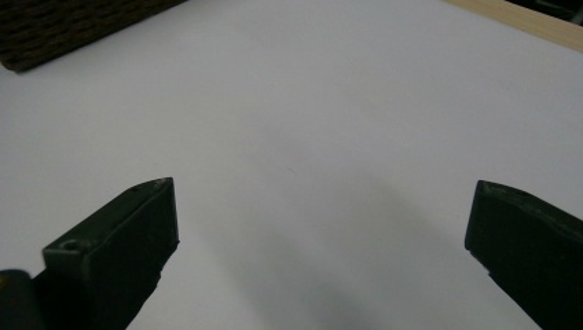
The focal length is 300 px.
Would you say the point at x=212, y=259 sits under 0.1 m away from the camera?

no

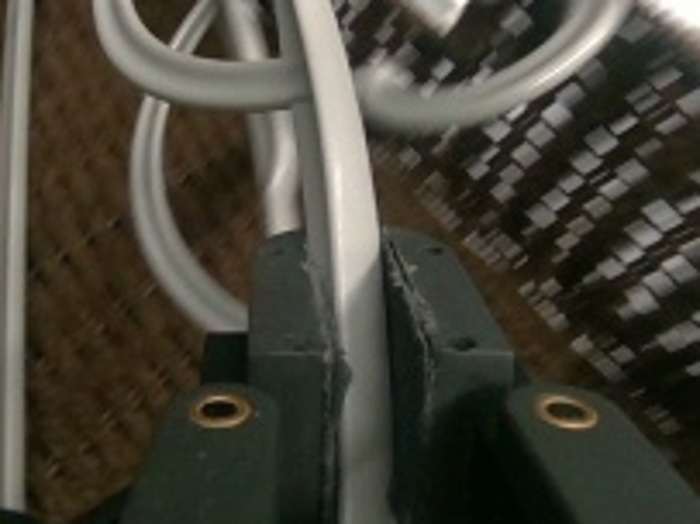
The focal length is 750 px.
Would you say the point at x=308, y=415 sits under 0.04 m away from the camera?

no

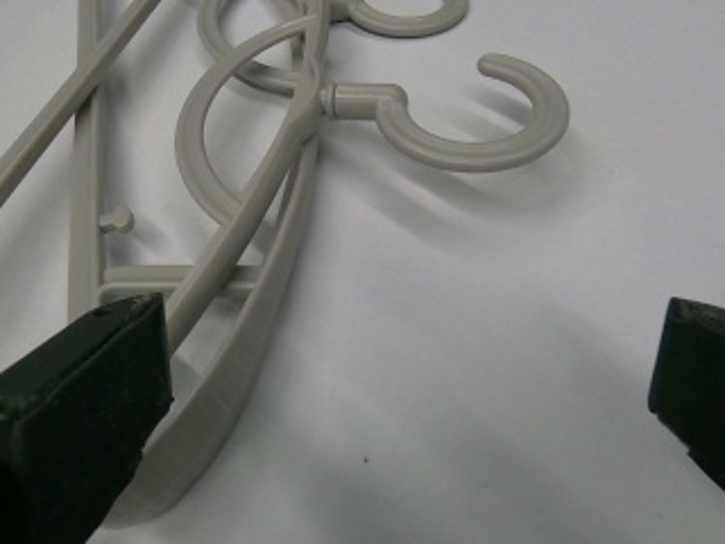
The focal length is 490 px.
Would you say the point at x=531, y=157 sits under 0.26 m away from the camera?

yes

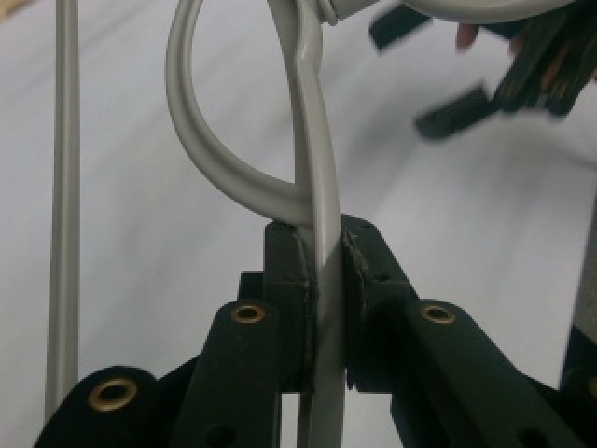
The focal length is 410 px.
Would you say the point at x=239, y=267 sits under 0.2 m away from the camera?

no

